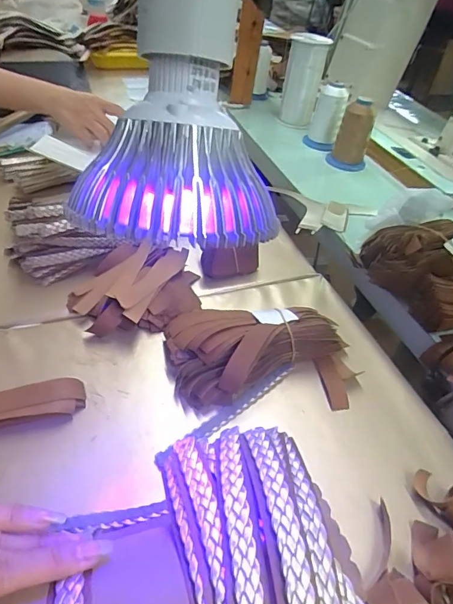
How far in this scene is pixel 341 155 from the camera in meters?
0.732

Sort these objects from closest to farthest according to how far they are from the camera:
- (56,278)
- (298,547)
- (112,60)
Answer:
(298,547), (56,278), (112,60)

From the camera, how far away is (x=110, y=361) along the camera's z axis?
0.424 meters

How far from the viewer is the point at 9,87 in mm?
670

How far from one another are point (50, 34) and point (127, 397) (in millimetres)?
1043

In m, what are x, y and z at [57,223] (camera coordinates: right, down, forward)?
(-0.190, -0.089, 0.473)

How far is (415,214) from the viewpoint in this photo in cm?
55.5

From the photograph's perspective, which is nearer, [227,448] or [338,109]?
[227,448]

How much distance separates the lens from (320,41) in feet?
2.342

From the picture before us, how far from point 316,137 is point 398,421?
554 mm

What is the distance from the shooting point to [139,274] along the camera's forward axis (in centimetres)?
47.3

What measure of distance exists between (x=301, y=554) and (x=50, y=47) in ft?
3.890

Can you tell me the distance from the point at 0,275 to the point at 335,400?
420 millimetres

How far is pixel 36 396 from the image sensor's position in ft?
1.212

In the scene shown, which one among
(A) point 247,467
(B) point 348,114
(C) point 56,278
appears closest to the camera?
(A) point 247,467

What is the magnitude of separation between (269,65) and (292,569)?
917 millimetres

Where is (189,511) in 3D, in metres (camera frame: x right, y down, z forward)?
(-0.020, 0.113, 0.227)

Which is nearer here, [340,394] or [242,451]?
[242,451]

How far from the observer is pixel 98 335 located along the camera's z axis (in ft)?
1.452

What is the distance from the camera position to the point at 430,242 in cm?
52.3

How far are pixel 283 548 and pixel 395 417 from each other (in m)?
0.258

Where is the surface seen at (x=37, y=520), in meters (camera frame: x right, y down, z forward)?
(-0.097, 0.112, 0.213)

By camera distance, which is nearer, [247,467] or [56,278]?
[247,467]
